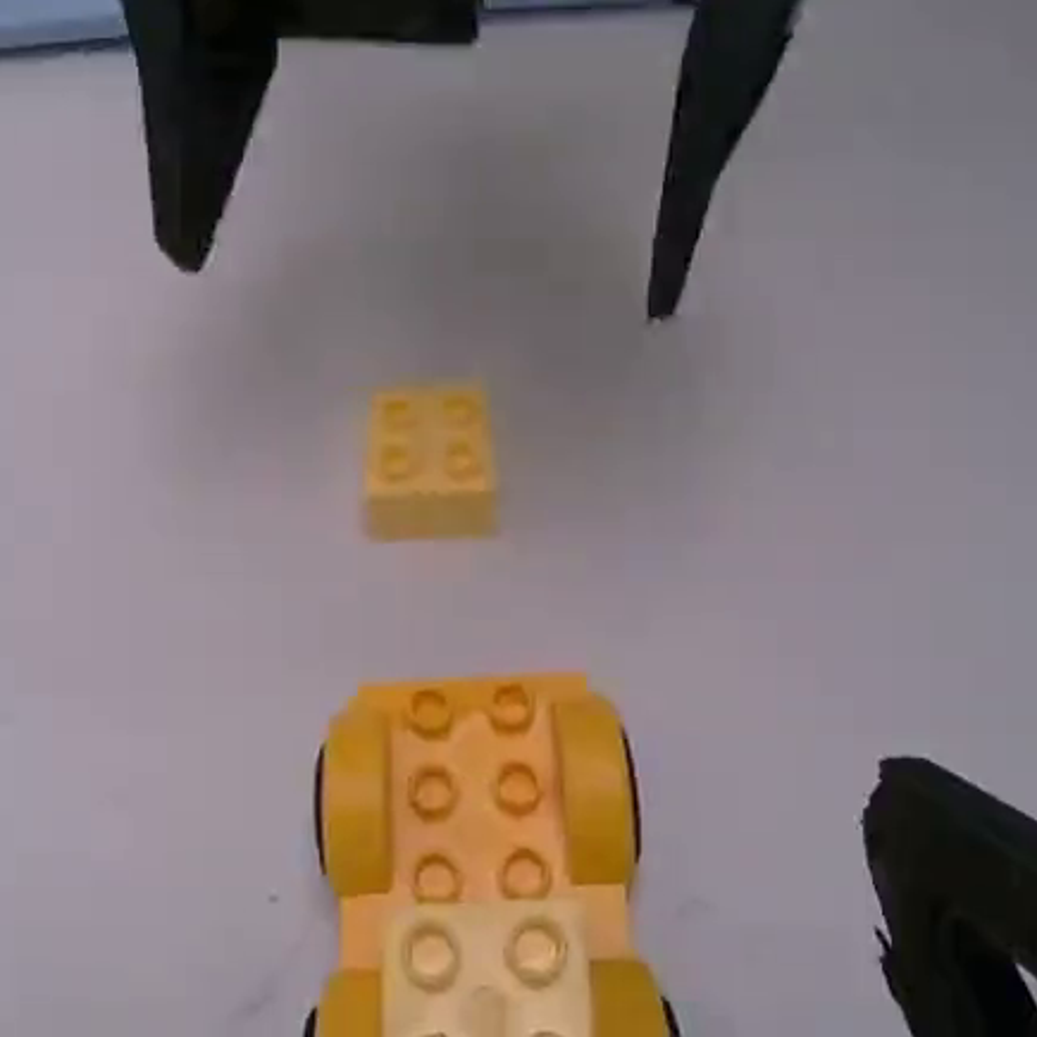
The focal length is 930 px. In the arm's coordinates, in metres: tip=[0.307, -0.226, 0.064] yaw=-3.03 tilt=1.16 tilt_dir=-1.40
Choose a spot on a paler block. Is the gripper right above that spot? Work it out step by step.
Paler block: pixel (485, 976)
Going straight down, the gripper lands at: (481, 962)
Error right in the image: about 0.000 m
Error up in the image: about -0.002 m
Image right, in the arm's axes = (cos(yaw), sin(yaw)) = (cos(-3.03), sin(-3.03)) = (-0.994, -0.111)
Image up, in the arm's axes = (-sin(yaw), cos(yaw)) = (0.111, -0.994)
Move = error right * image right + error up * image up = 0.000 * (-0.994, -0.111) + (-0.002) * (0.111, -0.994) = (0.000, 0.002) m
New position = tip + move = (0.307, -0.226) + (0.000, 0.002) = (0.307, -0.224) m
Length of the move = sqrt(0.000^2 + 0.002^2) = 0.002 m
Lined up (within 0.02 m)? 0.002 < 0.02, so yes
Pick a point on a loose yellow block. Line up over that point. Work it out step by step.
Loose yellow block: pixel (432, 466)
Going straight down, the gripper lands at: (481, 962)
Error right in the image: about -0.007 m
Error up in the image: about 0.115 m
Image right, in the arm's axes = (cos(yaw), sin(yaw)) = (cos(-3.03), sin(-3.03)) = (-0.994, -0.111)
Image up, in the arm's axes = (-sin(yaw), cos(yaw)) = (0.111, -0.994)
Move = error right * image right + error up * image up = -0.007 * (-0.994, -0.111) + 0.115 * (0.111, -0.994) = (0.020, -0.114) m
New position = tip + move = (0.307, -0.226) + (0.020, -0.114) = (0.327, -0.340) m
Length of the move = sqrt(0.020^2 + (-0.114)^2) = 0.116 m
Already lined up (within 0.02 m)? 0.116 >= 0.02, so no
